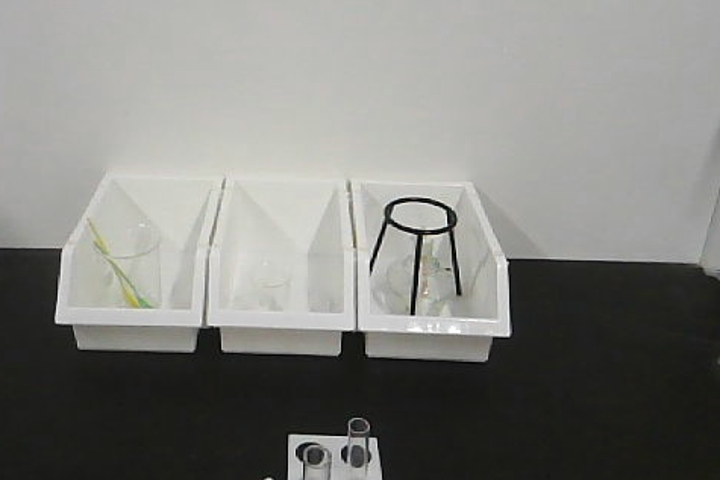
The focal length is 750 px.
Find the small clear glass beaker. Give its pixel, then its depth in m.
(270, 280), 0.926 m
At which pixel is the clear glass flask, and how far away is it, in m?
(435, 276), 0.861 m
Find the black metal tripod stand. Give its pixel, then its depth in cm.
(452, 214), 93.8 cm
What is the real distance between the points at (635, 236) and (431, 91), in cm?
34.4
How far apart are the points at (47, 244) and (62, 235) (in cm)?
2.5
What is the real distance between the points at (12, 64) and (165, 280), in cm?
32.6
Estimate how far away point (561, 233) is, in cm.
98.7
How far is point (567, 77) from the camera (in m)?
0.898
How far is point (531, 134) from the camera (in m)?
0.922
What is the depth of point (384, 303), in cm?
89.5
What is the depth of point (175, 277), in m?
0.943
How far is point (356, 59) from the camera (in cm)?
89.0
